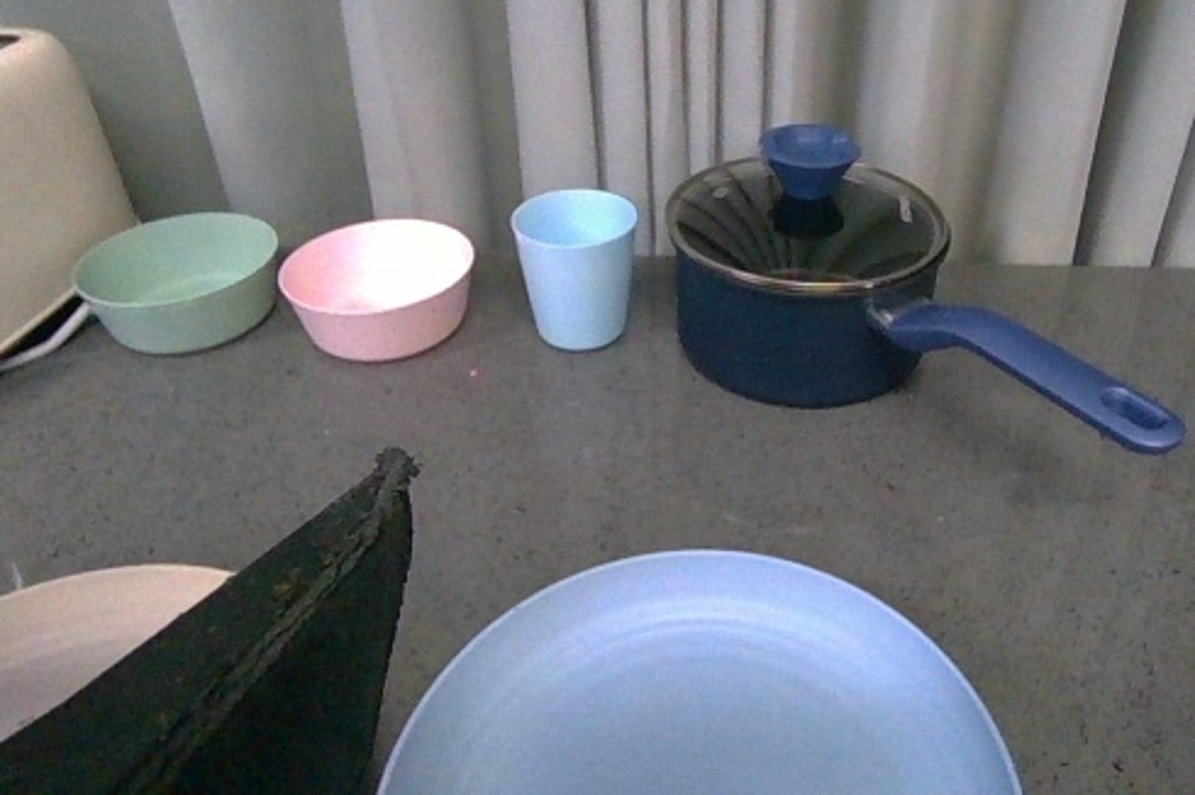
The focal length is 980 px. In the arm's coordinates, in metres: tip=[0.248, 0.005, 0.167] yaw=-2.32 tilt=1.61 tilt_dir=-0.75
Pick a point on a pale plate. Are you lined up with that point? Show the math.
Pale plate: at (671, 701)
Where the gripper would land if lowered straight down: below the image
Error right in the image: about -0.035 m
Error up in the image: about 0.192 m
Image right, in the arm's axes = (cos(yaw), sin(yaw)) = (cos(-2.32), sin(-2.32)) = (-0.681, -0.732)
Image up, in the arm's axes = (-sin(yaw), cos(yaw)) = (0.732, -0.681)
Move = error right * image right + error up * image up = -0.035 * (-0.681, -0.732) + 0.192 * (0.732, -0.681) = (0.164, -0.105) m
Target = tip + move = (0.248, 0.005) + (0.164, -0.105) = (0.412, -0.100) m
Distance to move = sqrt(0.164^2 + (-0.105)^2) = 0.195 m
Lined up (within 0.02 m)? 0.195 >= 0.02, so no
